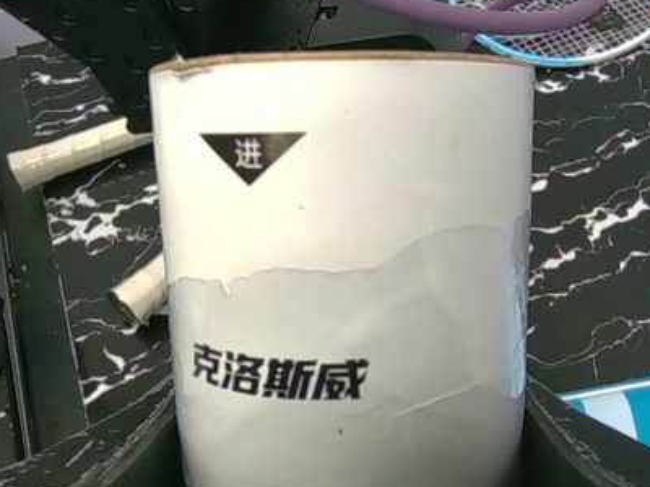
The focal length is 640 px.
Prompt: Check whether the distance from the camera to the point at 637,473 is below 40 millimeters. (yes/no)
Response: no

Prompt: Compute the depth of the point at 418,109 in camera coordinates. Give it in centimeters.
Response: 7 centimeters

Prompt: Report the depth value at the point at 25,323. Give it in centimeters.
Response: 46 centimeters

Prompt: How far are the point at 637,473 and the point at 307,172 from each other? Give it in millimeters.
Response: 57 millimeters

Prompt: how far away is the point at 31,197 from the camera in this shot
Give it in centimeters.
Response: 52 centimeters

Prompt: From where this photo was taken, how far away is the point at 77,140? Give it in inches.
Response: 20 inches

